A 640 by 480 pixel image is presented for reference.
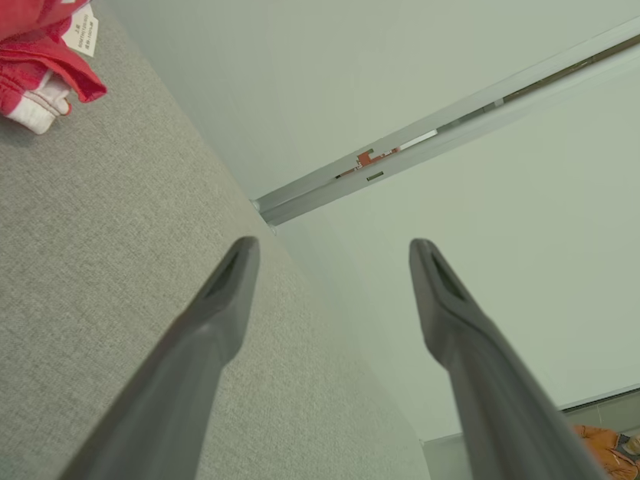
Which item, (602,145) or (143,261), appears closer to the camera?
(143,261)

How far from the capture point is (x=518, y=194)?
0.761m

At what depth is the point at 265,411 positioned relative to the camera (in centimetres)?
30.7

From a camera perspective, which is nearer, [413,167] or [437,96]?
[437,96]

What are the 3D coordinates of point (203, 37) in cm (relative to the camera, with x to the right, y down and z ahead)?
(-19.4, -33.9, 61.5)

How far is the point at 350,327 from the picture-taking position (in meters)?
0.980

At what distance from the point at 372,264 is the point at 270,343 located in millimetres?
542

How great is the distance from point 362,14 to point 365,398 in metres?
0.595

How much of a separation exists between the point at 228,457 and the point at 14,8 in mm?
268

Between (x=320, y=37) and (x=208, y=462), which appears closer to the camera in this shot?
(x=208, y=462)

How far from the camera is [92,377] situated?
0.621ft

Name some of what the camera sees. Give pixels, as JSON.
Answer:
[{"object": "distant person", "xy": [605, 445]}]

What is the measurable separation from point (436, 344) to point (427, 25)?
2.137 ft

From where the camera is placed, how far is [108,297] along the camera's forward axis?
0.214 meters

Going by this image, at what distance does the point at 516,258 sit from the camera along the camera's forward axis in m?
0.848

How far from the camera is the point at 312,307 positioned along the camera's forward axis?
0.499 m

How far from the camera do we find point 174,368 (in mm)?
68

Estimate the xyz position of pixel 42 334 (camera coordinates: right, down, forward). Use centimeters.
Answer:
(-13.1, 4.5, 17.5)
